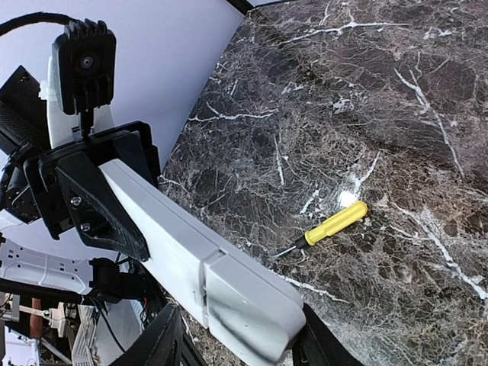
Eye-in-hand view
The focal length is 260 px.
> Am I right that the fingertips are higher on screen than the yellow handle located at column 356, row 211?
no
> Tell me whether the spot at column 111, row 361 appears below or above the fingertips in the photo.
below
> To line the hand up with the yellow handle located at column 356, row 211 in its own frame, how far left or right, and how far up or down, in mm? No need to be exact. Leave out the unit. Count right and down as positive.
131, 56
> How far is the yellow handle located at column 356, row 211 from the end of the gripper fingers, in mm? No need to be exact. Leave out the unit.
219
